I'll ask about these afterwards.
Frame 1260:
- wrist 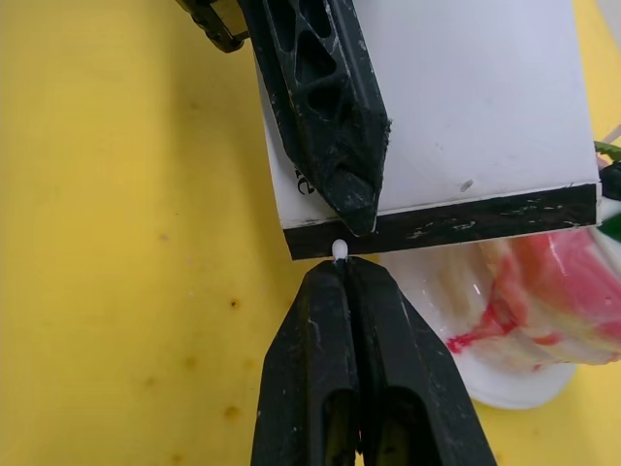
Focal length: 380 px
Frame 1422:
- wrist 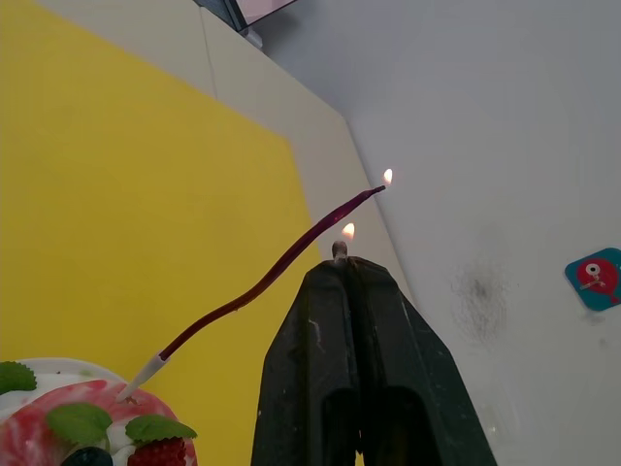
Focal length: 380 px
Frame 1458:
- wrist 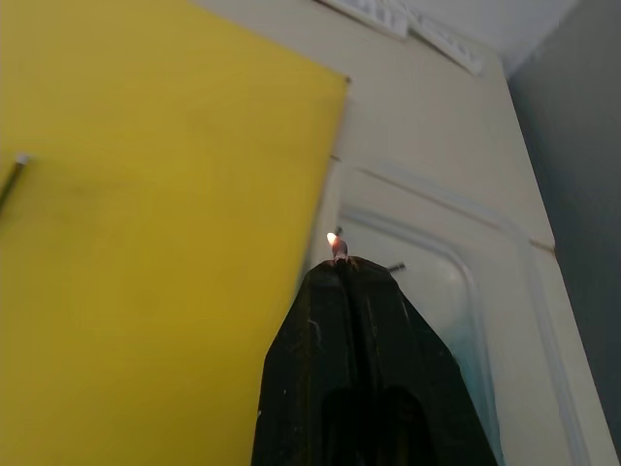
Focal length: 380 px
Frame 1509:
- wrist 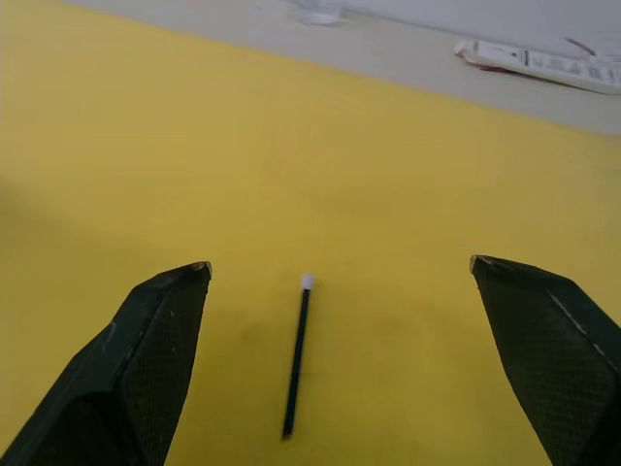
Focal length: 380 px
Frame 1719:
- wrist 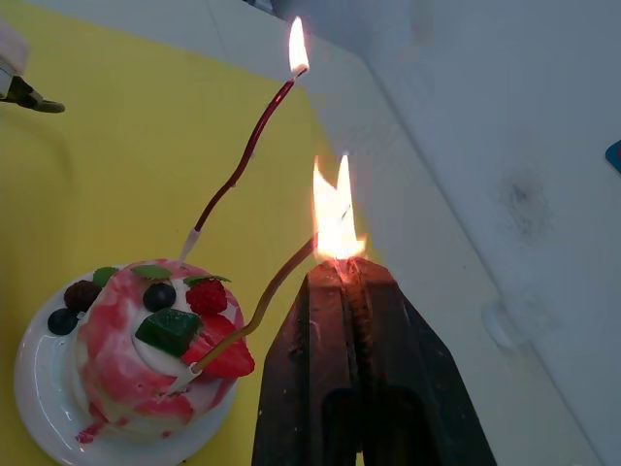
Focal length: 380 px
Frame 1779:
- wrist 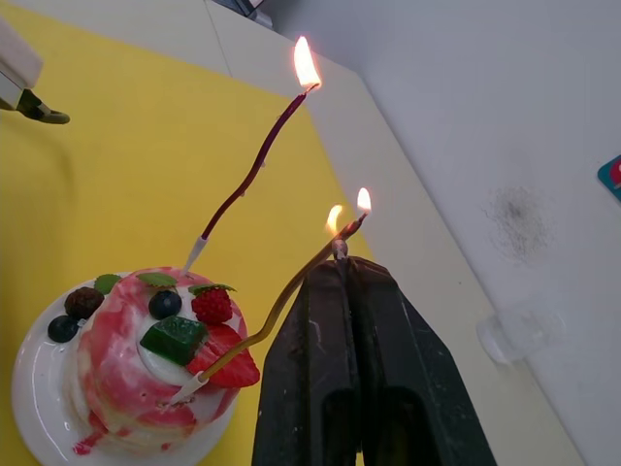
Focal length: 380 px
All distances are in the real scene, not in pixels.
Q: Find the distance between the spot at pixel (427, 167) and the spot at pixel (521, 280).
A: around 28.1 cm
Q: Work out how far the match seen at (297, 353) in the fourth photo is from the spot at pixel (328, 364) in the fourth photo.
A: around 1.1 cm
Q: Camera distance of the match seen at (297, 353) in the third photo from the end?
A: around 12.6 cm
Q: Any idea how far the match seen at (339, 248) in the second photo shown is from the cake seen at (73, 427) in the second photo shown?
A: around 10.5 cm
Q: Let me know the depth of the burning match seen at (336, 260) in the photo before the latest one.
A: around 9.6 cm
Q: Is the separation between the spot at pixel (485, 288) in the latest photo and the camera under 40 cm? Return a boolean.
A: false
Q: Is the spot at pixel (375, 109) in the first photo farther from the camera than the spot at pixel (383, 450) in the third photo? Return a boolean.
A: true
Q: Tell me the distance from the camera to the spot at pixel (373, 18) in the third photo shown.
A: around 50.0 cm
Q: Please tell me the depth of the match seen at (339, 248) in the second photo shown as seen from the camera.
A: around 10.5 cm
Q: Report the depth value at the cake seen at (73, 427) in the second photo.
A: around 12.4 cm
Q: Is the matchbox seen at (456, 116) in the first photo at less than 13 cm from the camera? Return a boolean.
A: true
